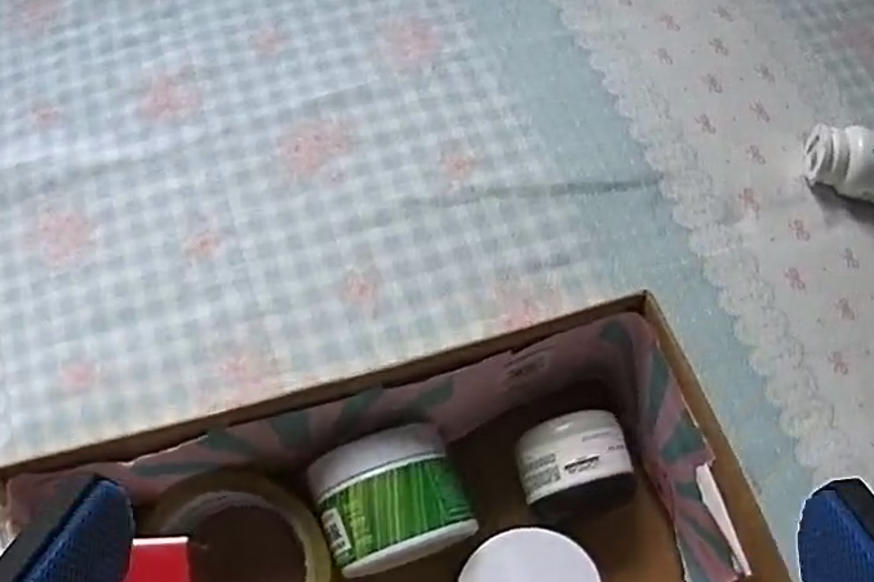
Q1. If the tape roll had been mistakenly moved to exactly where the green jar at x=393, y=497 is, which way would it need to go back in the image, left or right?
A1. left

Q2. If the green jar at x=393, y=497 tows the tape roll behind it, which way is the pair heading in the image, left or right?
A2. right

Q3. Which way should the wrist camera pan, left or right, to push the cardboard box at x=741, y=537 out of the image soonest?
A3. left

